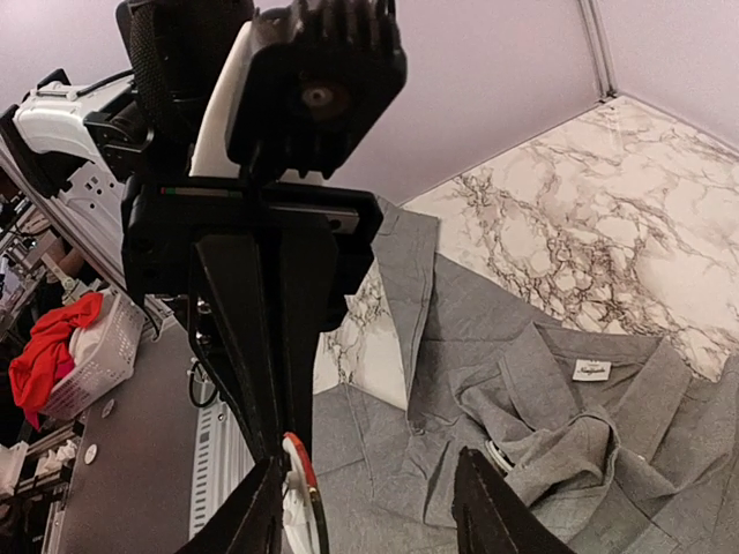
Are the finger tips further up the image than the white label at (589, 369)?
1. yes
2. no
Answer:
2
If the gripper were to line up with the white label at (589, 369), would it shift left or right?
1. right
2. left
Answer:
1
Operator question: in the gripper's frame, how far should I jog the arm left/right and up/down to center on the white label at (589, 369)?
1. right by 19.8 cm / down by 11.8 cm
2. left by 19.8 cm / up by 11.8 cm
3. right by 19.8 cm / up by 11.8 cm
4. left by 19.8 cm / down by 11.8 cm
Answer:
1
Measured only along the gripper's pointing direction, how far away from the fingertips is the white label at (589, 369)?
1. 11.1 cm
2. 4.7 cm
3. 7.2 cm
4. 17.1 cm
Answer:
4
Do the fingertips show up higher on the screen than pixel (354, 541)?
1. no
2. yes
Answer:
2
